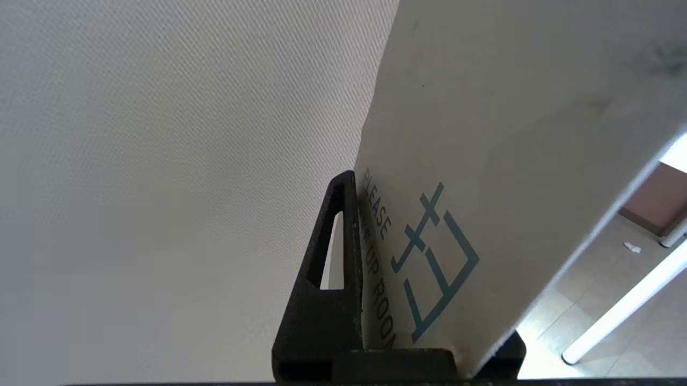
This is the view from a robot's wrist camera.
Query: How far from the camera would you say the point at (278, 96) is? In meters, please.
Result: That's 0.166 meters.
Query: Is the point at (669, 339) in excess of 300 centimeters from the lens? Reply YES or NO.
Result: NO.
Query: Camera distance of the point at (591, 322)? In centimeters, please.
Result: The depth is 123.5 centimeters.
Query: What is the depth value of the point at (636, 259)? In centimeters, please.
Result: That's 154.1 centimeters.
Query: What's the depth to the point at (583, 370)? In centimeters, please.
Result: Roughly 109.8 centimeters.
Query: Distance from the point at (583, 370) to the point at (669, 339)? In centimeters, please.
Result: About 44.6 centimeters.
